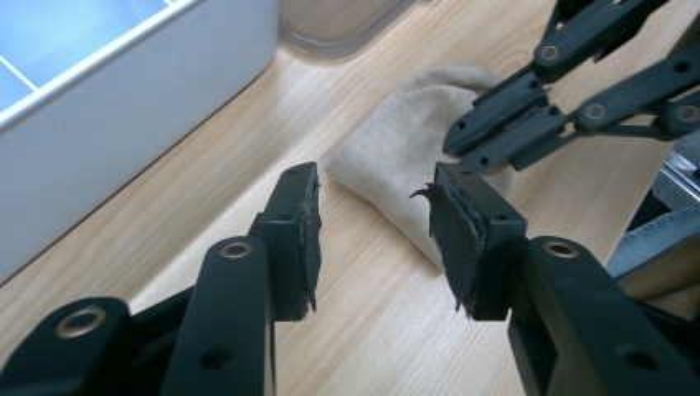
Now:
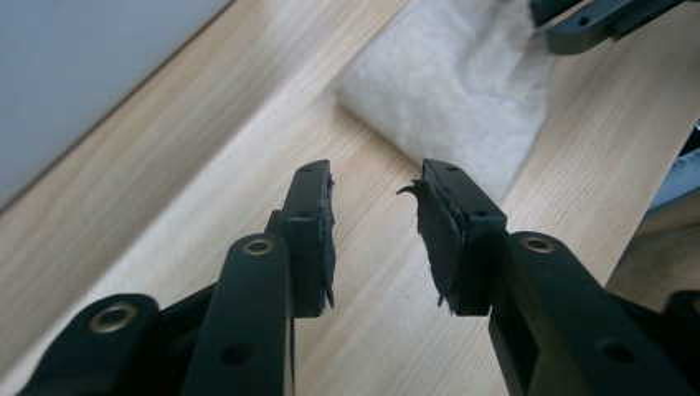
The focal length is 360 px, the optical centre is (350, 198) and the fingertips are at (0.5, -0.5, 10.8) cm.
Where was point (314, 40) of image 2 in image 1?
[315, 116]
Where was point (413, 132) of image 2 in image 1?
[394, 192]
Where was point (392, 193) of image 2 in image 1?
[375, 247]
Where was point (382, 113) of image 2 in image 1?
[367, 179]
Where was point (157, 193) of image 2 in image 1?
[175, 239]
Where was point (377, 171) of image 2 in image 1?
[362, 229]
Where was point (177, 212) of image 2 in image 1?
[190, 254]
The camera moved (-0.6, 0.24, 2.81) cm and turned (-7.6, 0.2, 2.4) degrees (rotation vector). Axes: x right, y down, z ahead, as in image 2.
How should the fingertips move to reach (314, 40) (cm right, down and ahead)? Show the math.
Match in image 1: (315, 116)
Lens distortion: small
With the camera's turn undone = (315, 116) rotated by (7.6, -0.2, -2.4) degrees = (308, 66)
Disparity in y = 66 − 40 = 26 px
Pixels from centre = 66 − 198 = -132 px
Depth = (focal length × move down − pixels from centre × move ahead) / disparity = (360 × 0.24 − (-132) × 2.81) / 26 = (86.4 − (-370.92)) / 26 = 457.32 / 26 = 17.6 cm
Right of the camera = (x − centre x) × depth / focal length = (314 − 350) × 17.6 / 360 = -1.8 cm
Down from the camera = (y − centre y) × depth / focal length = (40 − 198) × 17.6 / 360 = -7.7 cm
Offset = (right, down, depth) − fingertips = (-1.8, -7.7, 17.6) − (0.5, -0.5, 10.8) = (-2.3, -7.2, 6.8) cm
Between the fingers? no
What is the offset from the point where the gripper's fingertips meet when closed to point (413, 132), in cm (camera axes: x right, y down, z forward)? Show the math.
Match in image 1: (394, 192)
Lens distortion: small
With the camera's turn undone = (394, 192) rotated by (7.6, -0.2, -2.4) degrees = (392, 142)
Disparity in x = 392 − 413 = -21 px
Pixels from centre = 392 − 350 = 42 px
Depth = (focal length × move right − pixels from centre × move ahead) / disparity = (360 × (-0.6) − 42 × 2.81) / (-21) = (-216 − 118.02) / (-21) = -334.02 / (-21) = 15.9 cm
Right of the camera = (x − centre x) × depth / focal length = (413 − 350) × 15.9 / 360 = 2.8 cm
Down from the camera = (y − centre y) × depth / focal length = (132 − 198) × 15.9 / 360 = -2.9 cm
Offset = (right, down, depth) − fingertips = (2.8, -2.9, 15.9) − (0.5, -0.5, 10.8) = (2.3, -2.4, 5.1) cm
Between the fingers? no
